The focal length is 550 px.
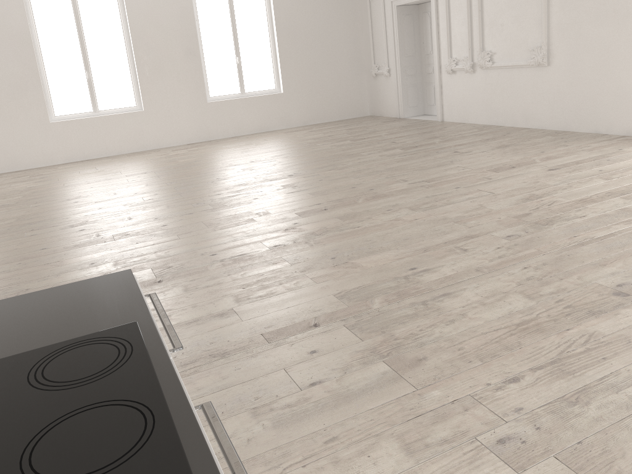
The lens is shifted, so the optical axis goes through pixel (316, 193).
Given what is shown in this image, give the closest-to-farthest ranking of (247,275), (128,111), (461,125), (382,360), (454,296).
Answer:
(382,360), (454,296), (247,275), (461,125), (128,111)

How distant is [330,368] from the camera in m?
2.61

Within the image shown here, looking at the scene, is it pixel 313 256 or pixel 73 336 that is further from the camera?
pixel 313 256

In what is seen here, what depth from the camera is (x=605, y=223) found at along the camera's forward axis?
164 inches

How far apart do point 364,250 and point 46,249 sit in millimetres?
3011

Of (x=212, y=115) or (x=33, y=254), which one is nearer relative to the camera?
(x=33, y=254)

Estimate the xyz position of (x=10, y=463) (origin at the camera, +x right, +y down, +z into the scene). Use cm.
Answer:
(-46, 40, 81)

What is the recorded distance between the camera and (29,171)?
400 inches

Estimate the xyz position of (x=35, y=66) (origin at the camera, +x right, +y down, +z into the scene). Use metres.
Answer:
(-5.31, -2.39, 10.33)

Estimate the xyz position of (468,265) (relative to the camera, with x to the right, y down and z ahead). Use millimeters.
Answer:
(1019, 485, 3656)

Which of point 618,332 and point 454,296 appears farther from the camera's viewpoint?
point 454,296

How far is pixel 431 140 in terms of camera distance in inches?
349

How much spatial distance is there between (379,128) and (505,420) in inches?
359

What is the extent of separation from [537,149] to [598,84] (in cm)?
155

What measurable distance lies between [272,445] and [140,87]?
10.2 meters

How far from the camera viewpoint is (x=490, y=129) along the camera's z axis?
9363 mm

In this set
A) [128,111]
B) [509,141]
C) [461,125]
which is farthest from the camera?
[128,111]

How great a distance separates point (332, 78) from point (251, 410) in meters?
11.3

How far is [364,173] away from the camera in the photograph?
22.6 feet

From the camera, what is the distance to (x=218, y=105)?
11950 mm

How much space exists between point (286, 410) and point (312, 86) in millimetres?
11049

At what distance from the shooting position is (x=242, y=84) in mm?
12239

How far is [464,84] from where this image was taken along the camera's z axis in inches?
405
